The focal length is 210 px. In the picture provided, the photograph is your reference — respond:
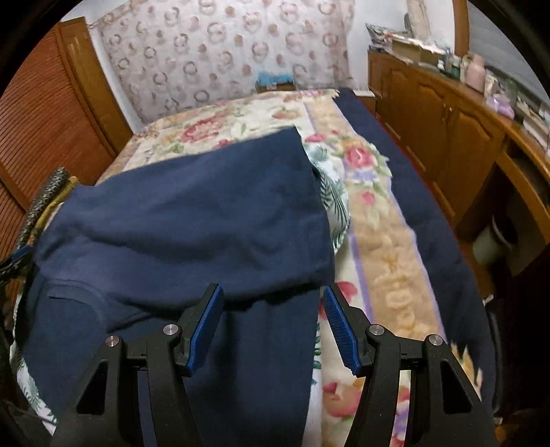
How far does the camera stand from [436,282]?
0.345 meters

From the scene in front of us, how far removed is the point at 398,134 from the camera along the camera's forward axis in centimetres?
131.5

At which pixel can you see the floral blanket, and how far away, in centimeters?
[384, 247], 41.2 centimeters

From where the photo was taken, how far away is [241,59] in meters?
1.367

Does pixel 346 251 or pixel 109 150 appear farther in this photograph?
pixel 109 150

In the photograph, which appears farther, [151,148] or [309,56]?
[309,56]

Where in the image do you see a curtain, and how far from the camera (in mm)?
[220, 58], 1330 mm

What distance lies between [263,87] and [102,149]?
129.5cm

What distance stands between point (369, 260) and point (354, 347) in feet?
1.207

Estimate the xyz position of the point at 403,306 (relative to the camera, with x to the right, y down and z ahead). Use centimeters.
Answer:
(24.1, 13.0, 33.1)

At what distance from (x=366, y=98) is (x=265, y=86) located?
88.7cm

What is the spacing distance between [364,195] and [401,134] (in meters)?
1.216

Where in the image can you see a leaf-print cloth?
[332,192]

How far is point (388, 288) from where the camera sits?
359 millimetres

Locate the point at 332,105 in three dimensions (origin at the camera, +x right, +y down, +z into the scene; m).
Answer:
(0.304, -0.677, 0.932)

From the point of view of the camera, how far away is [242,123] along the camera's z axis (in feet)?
3.068

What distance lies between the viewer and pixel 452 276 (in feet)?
1.121

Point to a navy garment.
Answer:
(191, 219)

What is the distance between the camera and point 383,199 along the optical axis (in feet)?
1.666

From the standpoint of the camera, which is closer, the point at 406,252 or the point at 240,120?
the point at 406,252

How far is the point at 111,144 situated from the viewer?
3.157 ft
